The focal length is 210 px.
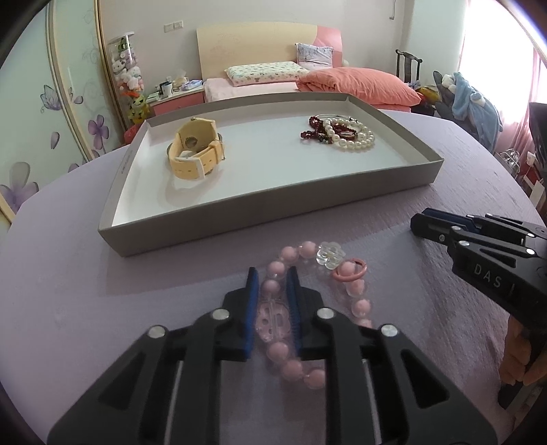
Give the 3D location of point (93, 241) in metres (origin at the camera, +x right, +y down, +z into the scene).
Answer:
(-0.169, 0.017, 0.144)

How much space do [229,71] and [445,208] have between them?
1865 millimetres

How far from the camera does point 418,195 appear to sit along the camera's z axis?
0.585 ft

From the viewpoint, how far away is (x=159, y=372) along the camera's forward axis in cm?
4.4

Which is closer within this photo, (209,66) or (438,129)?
(438,129)

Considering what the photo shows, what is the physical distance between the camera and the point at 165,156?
8.62 inches

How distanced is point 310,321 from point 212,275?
0.257 feet

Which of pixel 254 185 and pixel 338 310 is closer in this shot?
pixel 338 310

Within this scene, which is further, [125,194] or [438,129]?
[438,129]

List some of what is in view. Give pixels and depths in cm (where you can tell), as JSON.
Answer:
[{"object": "white pearl bracelet", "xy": [356, 137]}, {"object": "grey tray", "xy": [239, 226], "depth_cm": 14.8}, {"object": "pink bead bracelet", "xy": [291, 363]}, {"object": "yellow watch", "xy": [195, 151]}]

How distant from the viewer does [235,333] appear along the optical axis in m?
0.067

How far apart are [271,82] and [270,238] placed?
5.471ft

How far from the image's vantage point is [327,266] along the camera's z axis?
0.127 meters

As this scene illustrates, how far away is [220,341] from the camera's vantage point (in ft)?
0.207

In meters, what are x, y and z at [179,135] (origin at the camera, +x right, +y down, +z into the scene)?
(-0.099, -0.093, 0.193)

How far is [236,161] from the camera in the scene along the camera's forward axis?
8.07 inches

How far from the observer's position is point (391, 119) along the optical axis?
0.224 m

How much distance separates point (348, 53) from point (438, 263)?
2.676 metres
